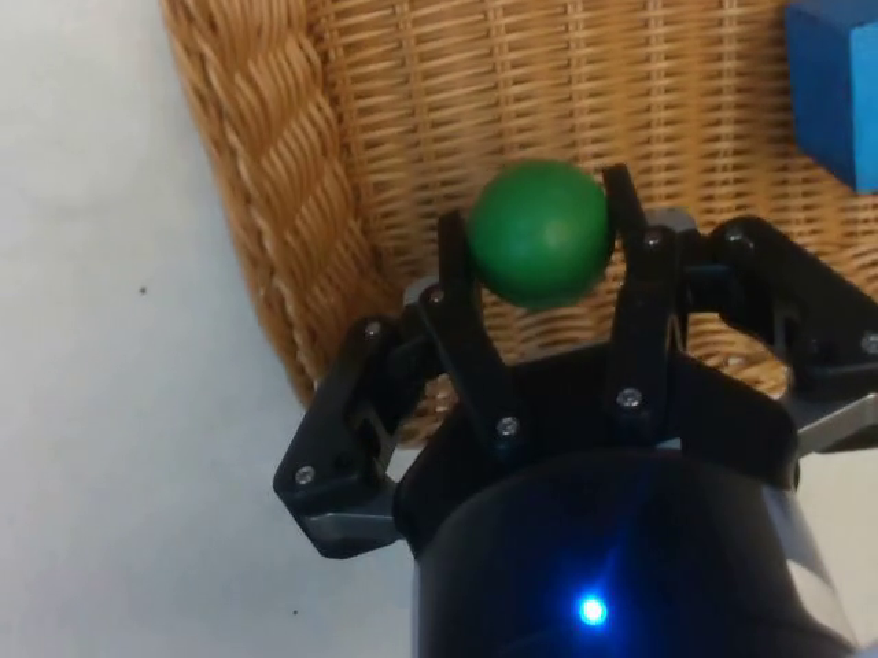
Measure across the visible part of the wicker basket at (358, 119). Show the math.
True span ≈ 19.2 cm
Opposite edges: (225, 201), (787, 95)
Span in pixels = √((787 − 225)² + (201 − 95)²) = 572 px
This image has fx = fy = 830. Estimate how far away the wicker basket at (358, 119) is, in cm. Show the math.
Depth = focal length × true span ÷ span in pixels = 830 × 19.2 ÷ 572 = 27.9 cm
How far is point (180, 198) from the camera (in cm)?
32.1
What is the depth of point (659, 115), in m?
0.292
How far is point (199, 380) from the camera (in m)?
0.360
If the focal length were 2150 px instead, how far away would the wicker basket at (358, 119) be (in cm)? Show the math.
Depth = focal length × true span ÷ span in pixels = 2150 × 19.2 ÷ 572 = 72.2 cm
